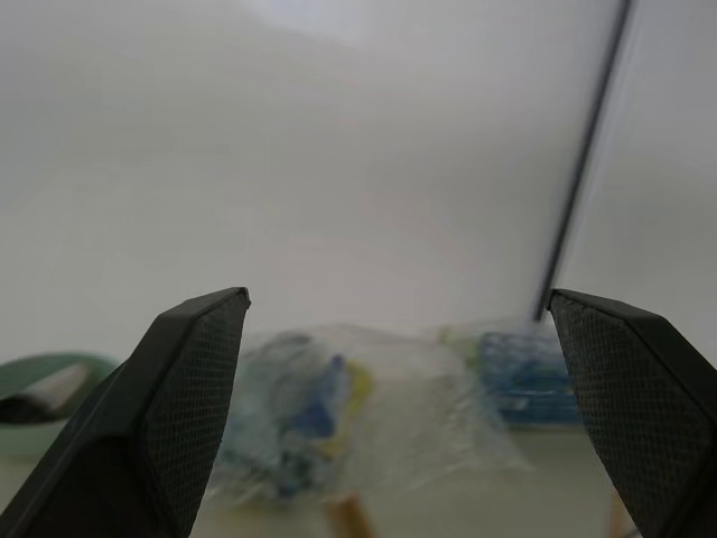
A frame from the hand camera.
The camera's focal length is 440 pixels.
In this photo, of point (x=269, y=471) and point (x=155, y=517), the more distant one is point (x=269, y=471).
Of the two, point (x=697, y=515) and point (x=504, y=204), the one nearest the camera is point (x=697, y=515).
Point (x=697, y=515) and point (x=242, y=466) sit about 394 mm from each other.
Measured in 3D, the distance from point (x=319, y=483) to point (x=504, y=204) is 555 mm.
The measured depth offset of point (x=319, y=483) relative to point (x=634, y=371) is 359 mm.
